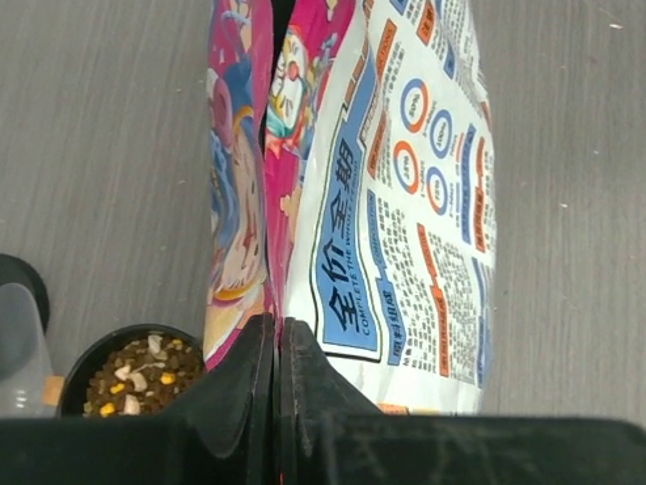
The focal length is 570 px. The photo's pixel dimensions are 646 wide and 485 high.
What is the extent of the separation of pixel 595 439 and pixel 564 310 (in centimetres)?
41.7

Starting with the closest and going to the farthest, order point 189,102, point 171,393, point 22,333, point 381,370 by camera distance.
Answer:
point 381,370 → point 171,393 → point 22,333 → point 189,102

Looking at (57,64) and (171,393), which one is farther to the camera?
(57,64)

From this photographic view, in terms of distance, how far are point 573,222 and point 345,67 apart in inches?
12.43

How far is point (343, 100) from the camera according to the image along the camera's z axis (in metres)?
0.183

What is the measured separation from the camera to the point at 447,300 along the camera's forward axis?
0.252 m

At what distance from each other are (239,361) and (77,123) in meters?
0.472

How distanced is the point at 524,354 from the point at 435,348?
212 mm

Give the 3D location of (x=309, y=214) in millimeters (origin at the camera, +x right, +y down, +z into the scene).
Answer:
(-4, -8, 165)

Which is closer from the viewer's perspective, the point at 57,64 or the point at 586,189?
the point at 586,189

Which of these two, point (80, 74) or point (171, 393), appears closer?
point (171, 393)

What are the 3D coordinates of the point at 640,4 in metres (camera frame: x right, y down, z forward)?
(0.255, -0.192, 0.478)

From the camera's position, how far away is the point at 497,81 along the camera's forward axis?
473 millimetres

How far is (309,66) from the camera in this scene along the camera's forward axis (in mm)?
153

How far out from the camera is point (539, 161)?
45.1 cm

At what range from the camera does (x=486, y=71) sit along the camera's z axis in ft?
1.564

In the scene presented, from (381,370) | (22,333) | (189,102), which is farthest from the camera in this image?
(189,102)

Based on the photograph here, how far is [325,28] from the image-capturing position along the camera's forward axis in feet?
0.522

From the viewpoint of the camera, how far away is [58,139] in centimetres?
50.7

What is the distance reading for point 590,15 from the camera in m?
0.480

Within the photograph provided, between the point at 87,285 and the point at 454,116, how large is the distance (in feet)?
1.085

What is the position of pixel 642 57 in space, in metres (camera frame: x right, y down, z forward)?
(0.251, -0.146, 0.465)

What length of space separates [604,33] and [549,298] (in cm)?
22.4
